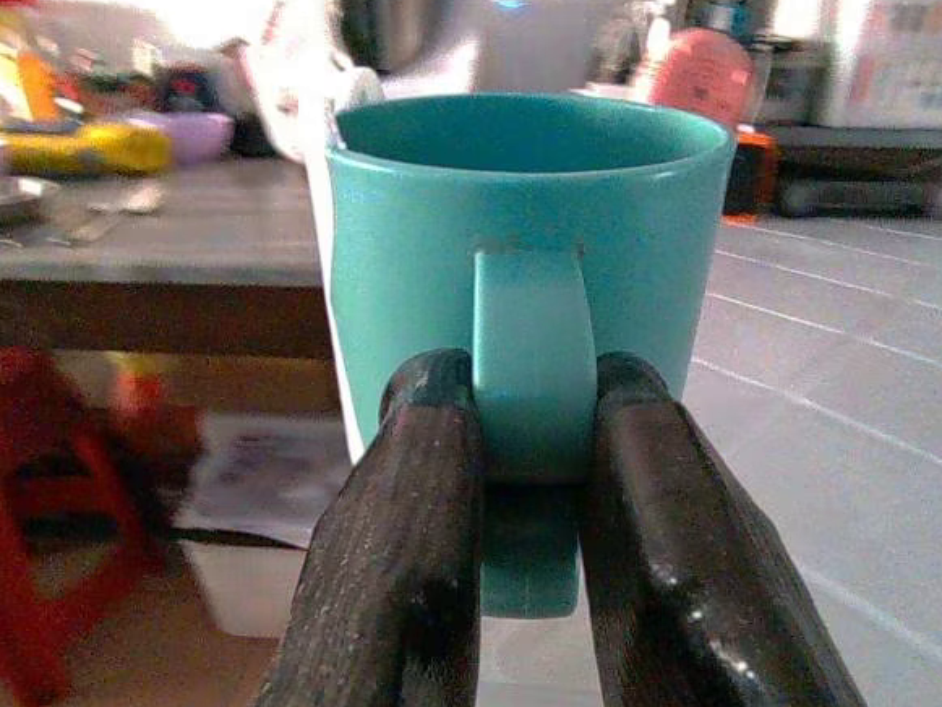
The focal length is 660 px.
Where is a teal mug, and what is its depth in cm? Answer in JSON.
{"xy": [529, 232], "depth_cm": 9.5}
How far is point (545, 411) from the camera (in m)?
0.078
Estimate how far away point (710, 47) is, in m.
0.709
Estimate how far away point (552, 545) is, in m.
0.088
